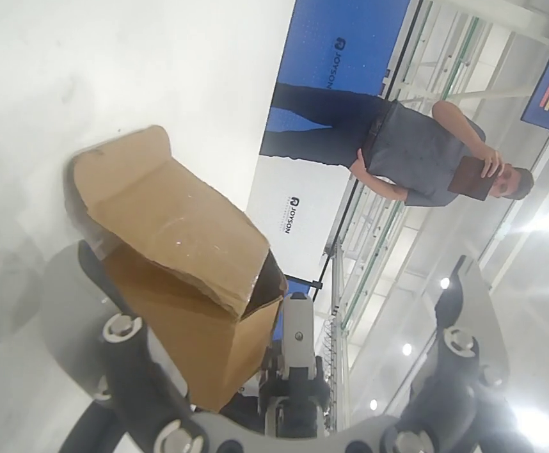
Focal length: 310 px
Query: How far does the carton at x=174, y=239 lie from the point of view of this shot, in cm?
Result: 14.9 centimeters
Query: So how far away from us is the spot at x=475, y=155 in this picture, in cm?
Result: 131.3 centimeters
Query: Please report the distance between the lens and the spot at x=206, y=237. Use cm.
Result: 16.5 centimeters
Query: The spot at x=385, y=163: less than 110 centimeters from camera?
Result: no
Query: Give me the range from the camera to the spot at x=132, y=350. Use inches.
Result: 3.0 inches
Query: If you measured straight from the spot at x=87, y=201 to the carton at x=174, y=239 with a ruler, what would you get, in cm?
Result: 3.9 centimeters
